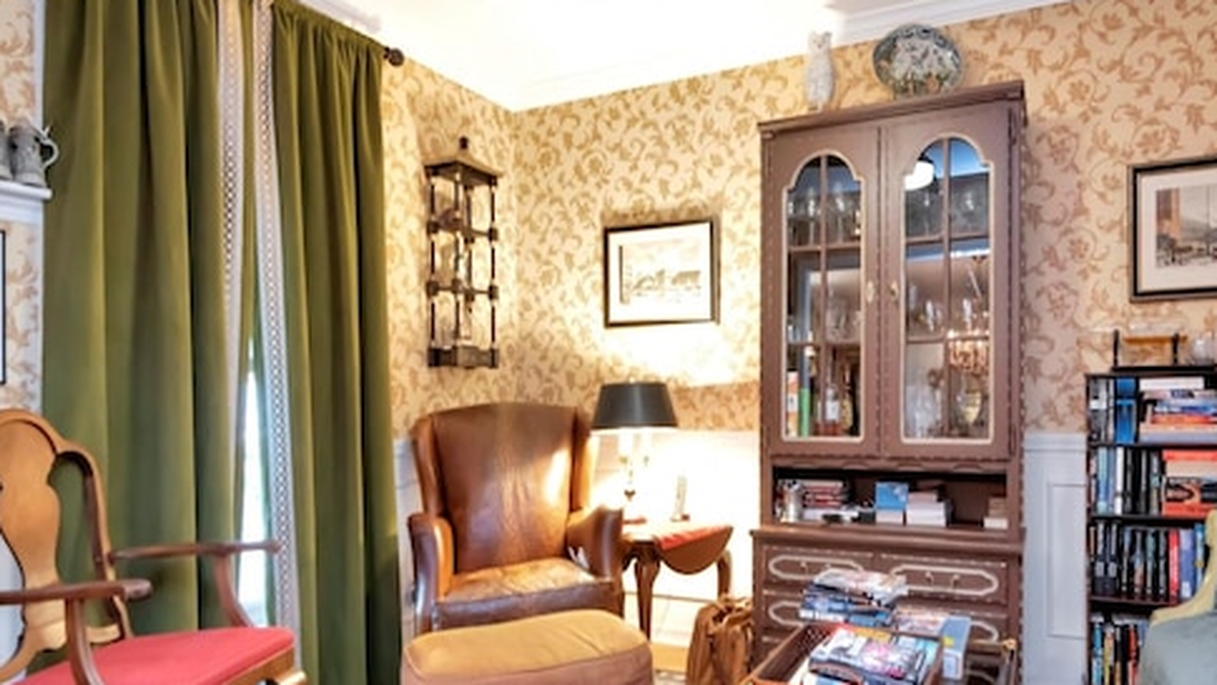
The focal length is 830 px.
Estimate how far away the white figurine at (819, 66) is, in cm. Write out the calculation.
Edge pixels: (819, 32), (819, 111)
True span: about 30.3 cm
Apparent span = 111 - 32 = 79 px
Depth = focal length * true span / apparent span = 830 * 30.3 / 79 = 318.3 cm
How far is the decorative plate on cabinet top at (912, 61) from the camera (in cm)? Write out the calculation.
Edge pixels: (871, 60), (963, 60)
True span: about 34.6 cm
Apparent span = 963 - 871 = 92 px
Depth = focal length * true span / apparent span = 830 * 34.6 / 92 = 312.2 cm
